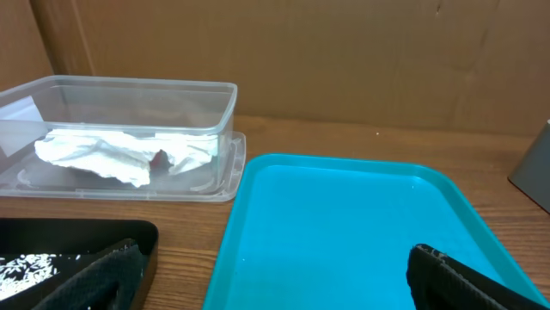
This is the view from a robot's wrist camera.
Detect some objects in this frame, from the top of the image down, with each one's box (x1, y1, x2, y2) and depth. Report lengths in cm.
- clear plastic container: [0, 76, 246, 202]; 49.9 cm
- white cloth: [34, 129, 217, 188]; 38.0 cm
- blue plastic tray: [203, 154, 548, 310]; 32.4 cm

